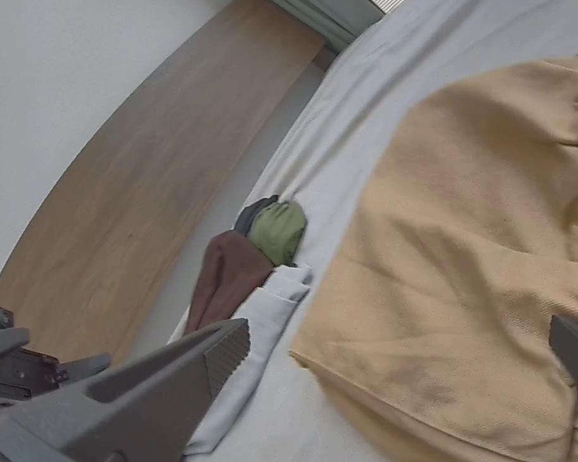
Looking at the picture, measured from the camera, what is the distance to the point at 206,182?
99.5 cm

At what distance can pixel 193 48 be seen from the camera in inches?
40.47

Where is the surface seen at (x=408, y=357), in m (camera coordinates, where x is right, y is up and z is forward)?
(0.048, -0.056, 0.134)

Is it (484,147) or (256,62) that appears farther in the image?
(256,62)

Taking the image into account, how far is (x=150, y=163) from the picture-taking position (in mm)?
949

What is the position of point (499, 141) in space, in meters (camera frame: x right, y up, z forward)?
(0.103, 0.043, 0.135)

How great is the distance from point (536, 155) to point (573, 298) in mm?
65

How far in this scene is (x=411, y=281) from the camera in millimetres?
155

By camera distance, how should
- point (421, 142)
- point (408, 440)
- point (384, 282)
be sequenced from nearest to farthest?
1. point (408, 440)
2. point (384, 282)
3. point (421, 142)

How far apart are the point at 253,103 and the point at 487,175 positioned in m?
1.038

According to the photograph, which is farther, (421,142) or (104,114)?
(104,114)

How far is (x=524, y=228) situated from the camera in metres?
0.106

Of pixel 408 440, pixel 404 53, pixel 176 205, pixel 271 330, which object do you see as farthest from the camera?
pixel 176 205

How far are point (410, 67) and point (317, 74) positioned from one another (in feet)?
2.774

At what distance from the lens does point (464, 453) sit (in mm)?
92

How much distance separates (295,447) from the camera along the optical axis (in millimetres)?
249

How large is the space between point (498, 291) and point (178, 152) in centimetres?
99.7

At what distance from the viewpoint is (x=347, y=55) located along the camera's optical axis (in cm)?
102.0

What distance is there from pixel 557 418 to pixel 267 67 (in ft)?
4.022

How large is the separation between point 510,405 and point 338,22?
129.9 cm

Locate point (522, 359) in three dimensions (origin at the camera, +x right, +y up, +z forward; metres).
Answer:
(0.068, -0.045, 0.084)

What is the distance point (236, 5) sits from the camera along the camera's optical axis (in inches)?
42.91

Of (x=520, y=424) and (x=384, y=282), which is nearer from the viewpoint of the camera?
(x=520, y=424)
